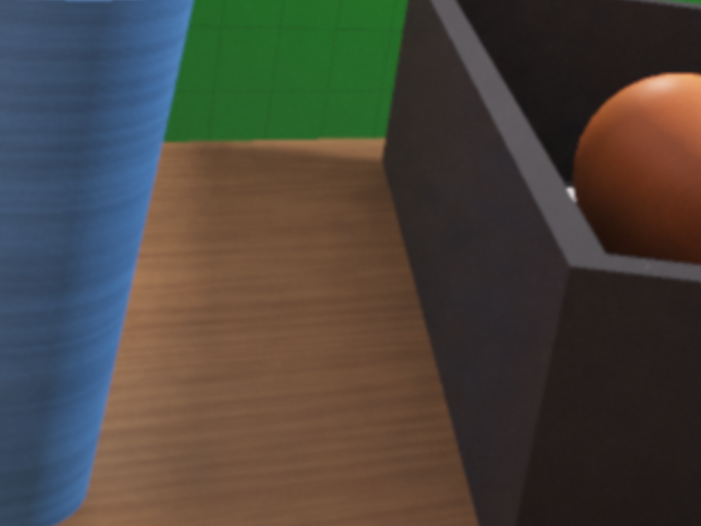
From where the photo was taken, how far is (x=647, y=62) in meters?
0.589

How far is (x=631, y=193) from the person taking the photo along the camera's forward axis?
482mm

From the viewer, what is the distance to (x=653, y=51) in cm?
58.7

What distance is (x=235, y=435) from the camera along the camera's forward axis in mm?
378

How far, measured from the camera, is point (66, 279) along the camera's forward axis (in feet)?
0.977
